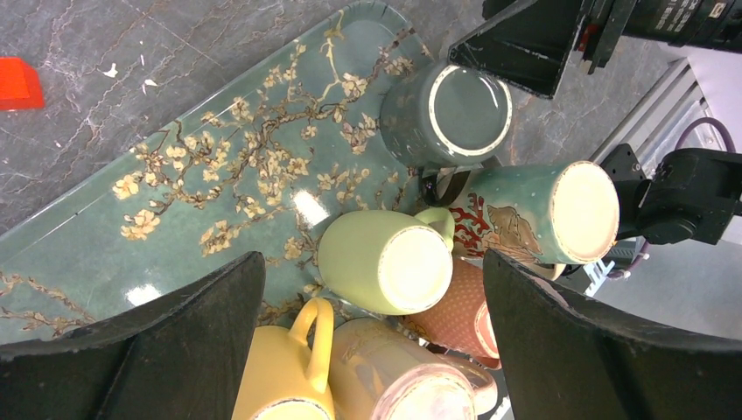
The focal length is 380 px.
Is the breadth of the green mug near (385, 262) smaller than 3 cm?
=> No
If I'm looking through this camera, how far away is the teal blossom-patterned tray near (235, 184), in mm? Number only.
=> 302
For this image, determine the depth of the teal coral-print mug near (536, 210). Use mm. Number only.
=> 262
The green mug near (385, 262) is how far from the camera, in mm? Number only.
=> 241
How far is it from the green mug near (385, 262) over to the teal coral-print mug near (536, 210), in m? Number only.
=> 0.113
